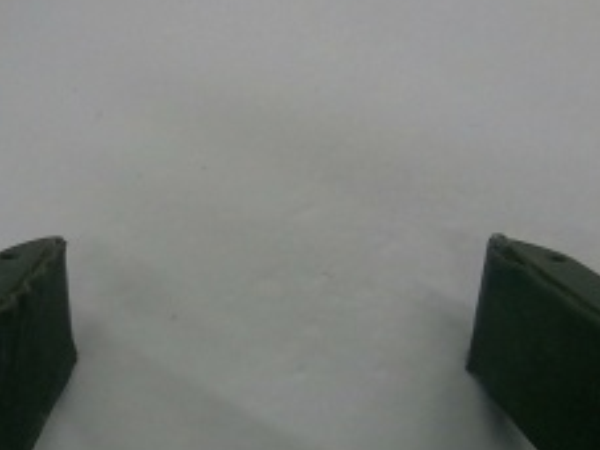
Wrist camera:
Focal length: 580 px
1. For this image, determine the depth of the spot at (122, 91).
12.8 centimeters.
2. Find the depth of the spot at (503, 112).
13.8 centimeters.
3. does the spot at (588, 414) exceed 3.6 centimeters in distance from the camera
Yes.
4. For the log: distance between the spot at (588, 414) and the spot at (503, 112)?
8.4 centimeters.
